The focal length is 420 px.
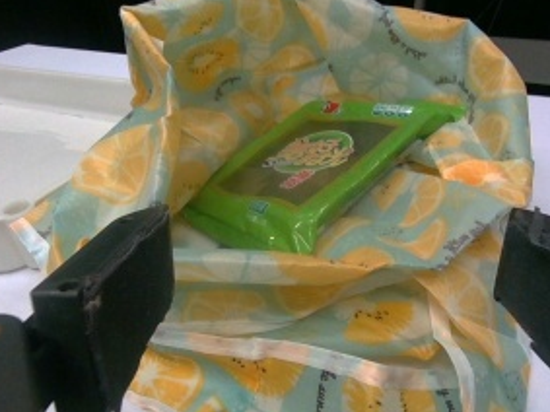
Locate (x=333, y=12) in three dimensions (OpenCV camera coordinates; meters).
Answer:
(0.037, -0.122, 0.266)

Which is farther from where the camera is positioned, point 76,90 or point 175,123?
point 76,90

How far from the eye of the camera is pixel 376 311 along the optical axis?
0.541ft

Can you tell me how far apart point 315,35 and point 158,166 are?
172 millimetres

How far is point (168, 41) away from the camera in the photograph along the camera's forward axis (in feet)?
0.776

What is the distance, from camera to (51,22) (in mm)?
1365

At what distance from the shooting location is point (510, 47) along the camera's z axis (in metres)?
1.556

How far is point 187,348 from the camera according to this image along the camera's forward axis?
0.544ft

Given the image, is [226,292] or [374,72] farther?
[374,72]

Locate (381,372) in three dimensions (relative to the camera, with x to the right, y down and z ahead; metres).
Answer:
(0.035, 0.055, 0.136)

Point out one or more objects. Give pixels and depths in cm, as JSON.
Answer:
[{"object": "fruit-print cloth bag", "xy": [309, 366], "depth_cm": 14.8}]

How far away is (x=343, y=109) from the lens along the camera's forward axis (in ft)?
0.958

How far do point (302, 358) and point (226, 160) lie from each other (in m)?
0.160

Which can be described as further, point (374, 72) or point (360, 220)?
point (374, 72)

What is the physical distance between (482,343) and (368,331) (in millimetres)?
43

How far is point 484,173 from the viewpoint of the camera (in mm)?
192

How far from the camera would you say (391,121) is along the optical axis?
257 millimetres

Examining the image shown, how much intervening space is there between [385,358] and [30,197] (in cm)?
27.1
